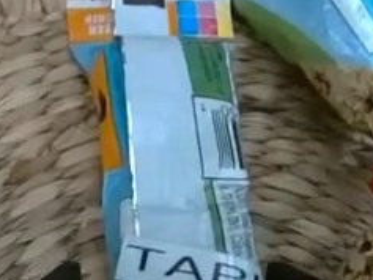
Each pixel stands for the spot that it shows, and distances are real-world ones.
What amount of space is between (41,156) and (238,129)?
48 millimetres

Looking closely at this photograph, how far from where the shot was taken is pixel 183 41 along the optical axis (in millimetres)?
125

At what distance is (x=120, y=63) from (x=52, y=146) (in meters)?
0.027

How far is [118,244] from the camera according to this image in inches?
3.94

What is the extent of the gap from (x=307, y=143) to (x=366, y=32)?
0.102 feet

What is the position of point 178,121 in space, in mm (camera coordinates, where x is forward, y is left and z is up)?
(111, 2, 4)

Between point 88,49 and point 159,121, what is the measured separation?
0.034 m

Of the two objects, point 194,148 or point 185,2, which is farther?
point 185,2

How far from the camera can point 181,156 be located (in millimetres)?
108

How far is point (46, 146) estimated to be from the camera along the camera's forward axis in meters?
0.124

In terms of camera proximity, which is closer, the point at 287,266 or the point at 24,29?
the point at 287,266

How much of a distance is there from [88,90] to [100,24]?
0.68 inches

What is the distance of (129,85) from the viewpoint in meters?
0.113

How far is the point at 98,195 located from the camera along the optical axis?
0.405 feet

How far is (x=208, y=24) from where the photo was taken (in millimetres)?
139

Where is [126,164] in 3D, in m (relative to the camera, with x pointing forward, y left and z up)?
(0.106, 0.013, -0.005)

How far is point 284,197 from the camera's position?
0.440 ft

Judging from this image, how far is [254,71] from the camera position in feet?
0.469

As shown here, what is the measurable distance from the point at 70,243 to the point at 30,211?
0.040 feet

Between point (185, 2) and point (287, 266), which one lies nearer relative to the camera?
point (287, 266)

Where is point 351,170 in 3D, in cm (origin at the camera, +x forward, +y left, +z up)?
(14.0, -4.3, -0.8)
